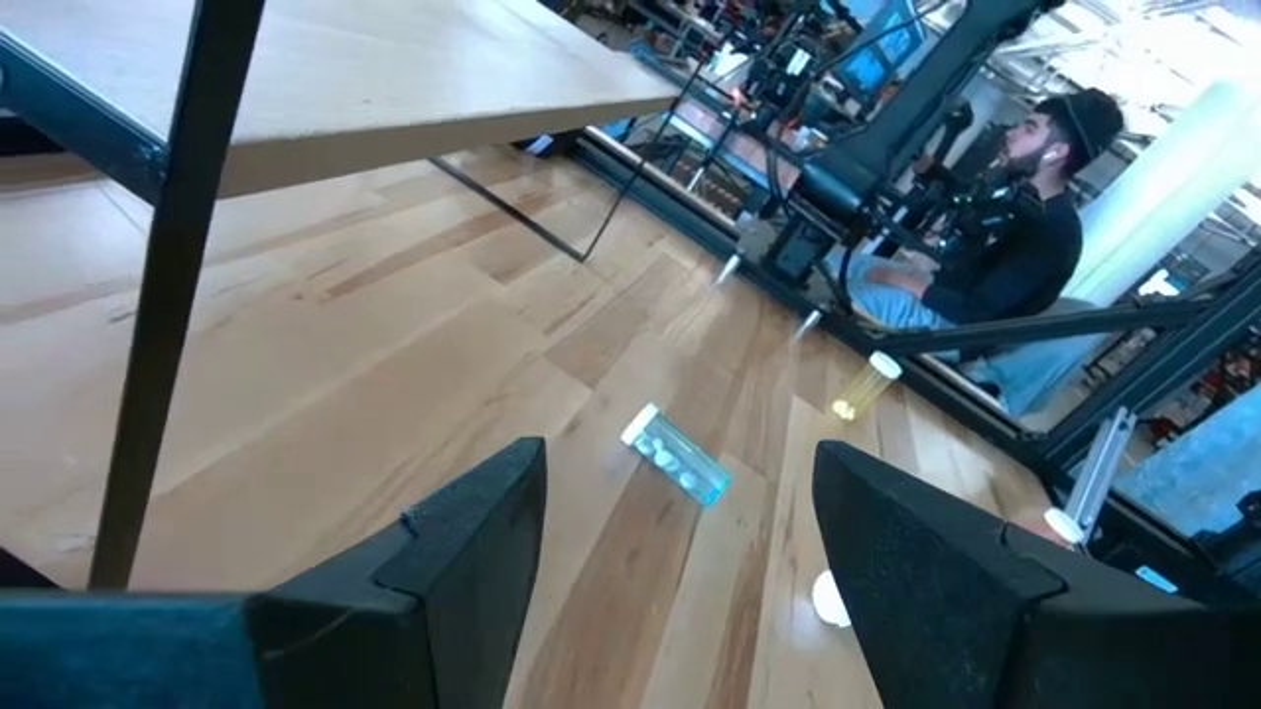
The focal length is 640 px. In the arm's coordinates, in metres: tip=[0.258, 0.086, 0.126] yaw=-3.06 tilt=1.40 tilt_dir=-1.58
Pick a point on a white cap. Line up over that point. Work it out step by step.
White cap: pixel (651, 412)
Going straight down, the gripper lands: below the picture
Error right in the picture ≈ 0.065 m
Error up in the picture ≈ 0.209 m
Picture right, in the arm's axes = (cos(yaw), sin(yaw)) = (cos(-3.06), sin(-3.06)) = (-0.997, -0.082)
Picture up, in the arm's axes = (-sin(yaw), cos(yaw)) = (0.082, -0.997)
Move = error right × picture right + error up × picture up = 0.065 × (-0.997, -0.082) + 0.209 × (0.082, -0.997) = (-0.048, -0.214) m
New position = tip + move = (0.258, 0.086) + (-0.048, -0.214) = (0.210, -0.128) m
Distance to move = √((-0.048)² + (-0.214)²) = 0.219 m
Lined up before the move (within 0.02 m)? 0.219 ≥ 0.02, so no
